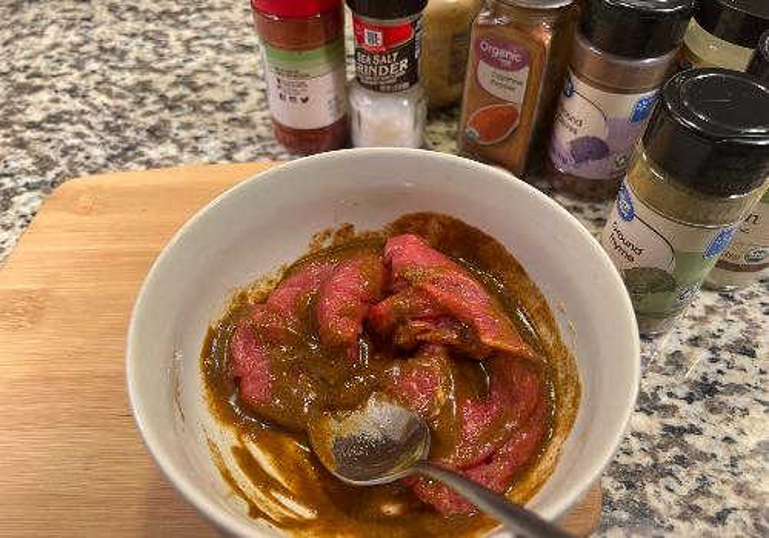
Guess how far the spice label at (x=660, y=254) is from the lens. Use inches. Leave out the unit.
15.2
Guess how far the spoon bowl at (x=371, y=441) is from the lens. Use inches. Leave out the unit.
14.3
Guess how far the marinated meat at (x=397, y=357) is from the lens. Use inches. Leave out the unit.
15.5
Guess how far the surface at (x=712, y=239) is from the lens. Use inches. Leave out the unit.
14.8
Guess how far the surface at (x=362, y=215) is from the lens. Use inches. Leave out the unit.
16.6
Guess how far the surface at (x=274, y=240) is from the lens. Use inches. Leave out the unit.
16.2
